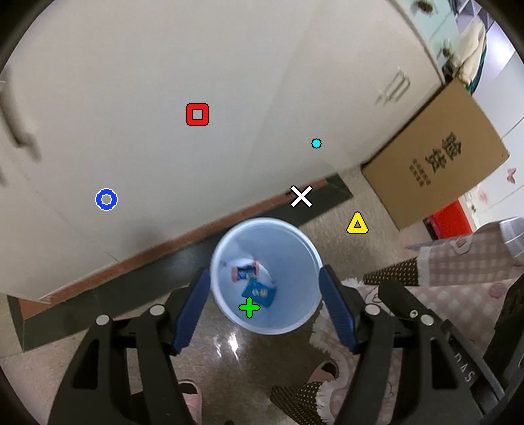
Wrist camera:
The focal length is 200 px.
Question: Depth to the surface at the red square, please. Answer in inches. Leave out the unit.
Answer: 9.0

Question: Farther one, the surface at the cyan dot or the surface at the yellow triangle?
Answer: surface at the yellow triangle

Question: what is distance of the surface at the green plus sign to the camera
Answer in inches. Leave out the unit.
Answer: 22.6

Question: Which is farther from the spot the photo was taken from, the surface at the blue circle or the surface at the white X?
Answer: surface at the white X

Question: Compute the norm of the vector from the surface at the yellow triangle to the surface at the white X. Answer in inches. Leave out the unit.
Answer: 12.6

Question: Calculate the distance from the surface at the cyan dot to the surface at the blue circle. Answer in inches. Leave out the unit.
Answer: 19.7

